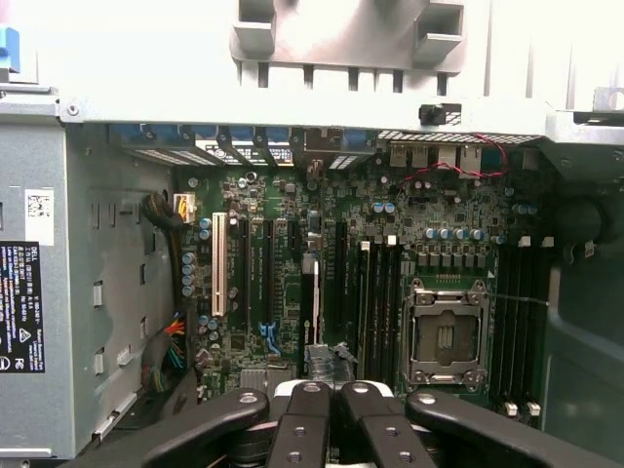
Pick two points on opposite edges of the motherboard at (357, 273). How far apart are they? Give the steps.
Actual size ≈ 27.4 cm
Endpoints: (182, 271), (499, 275)
Size in pixels = √((499 - 182)² + (275 - 271)²) = 317 px
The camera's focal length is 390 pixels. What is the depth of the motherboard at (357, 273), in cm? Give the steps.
Depth = focal length × actual size / size in pixels = 390 × 27.4 / 317 = 33.7 cm
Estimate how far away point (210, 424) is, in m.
0.09
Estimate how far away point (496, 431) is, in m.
0.09
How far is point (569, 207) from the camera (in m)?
0.31
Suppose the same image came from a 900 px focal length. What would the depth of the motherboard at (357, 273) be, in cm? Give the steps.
Depth = focal length × actual size / size in pixels = 900 × 27.4 / 317 = 77.8 cm
